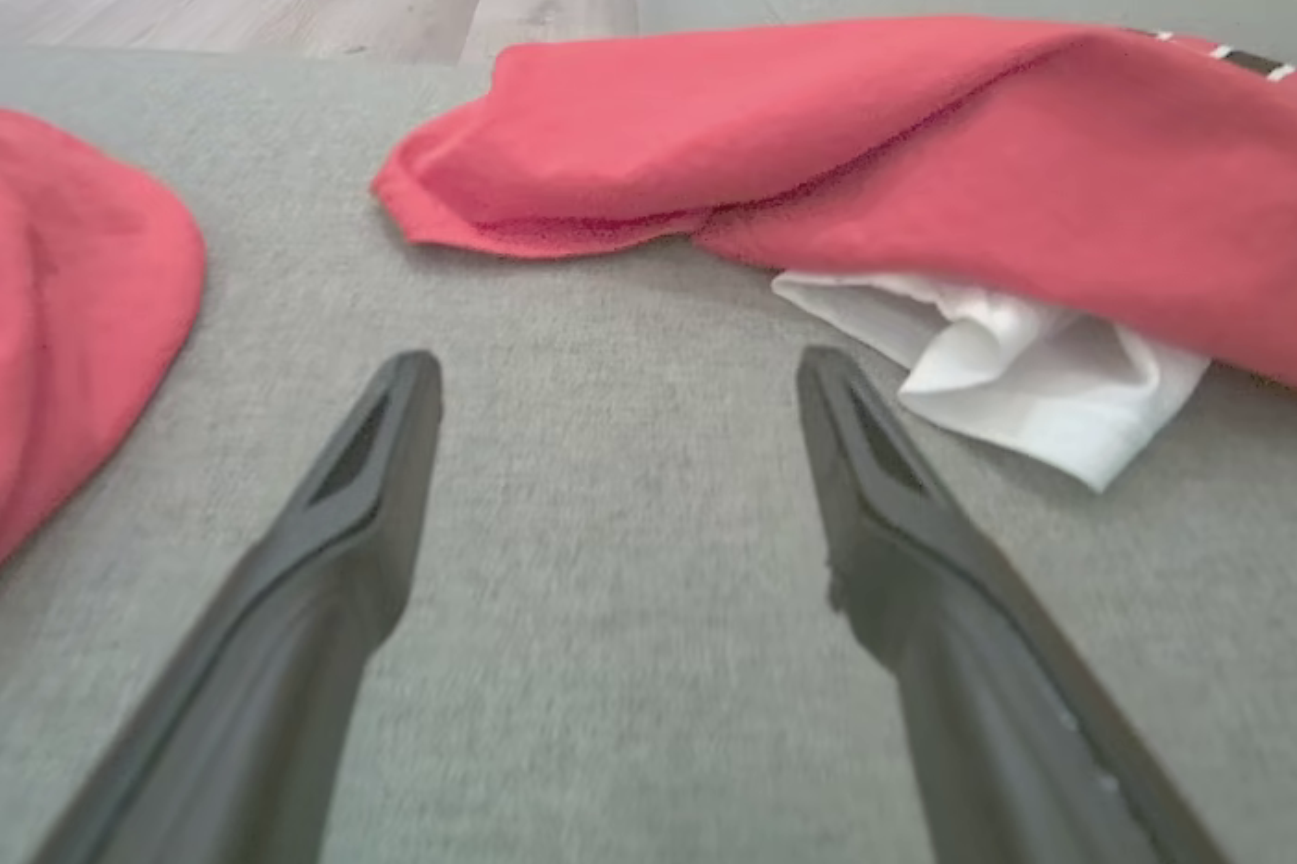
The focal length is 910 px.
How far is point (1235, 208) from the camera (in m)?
0.184
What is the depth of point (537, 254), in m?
0.229
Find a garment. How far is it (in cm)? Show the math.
Pixel: (1094, 189)
Edge pixels: (1060, 306), (1110, 29)
Size in pixels = √((1110 - 1060)² + (306 - 29)²) = 281 px
Real size ≈ 5.8 cm
Depth = focal length · real size / size in pixels = 910 · 5.8 / 281 = 18.8 cm
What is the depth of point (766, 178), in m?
0.216
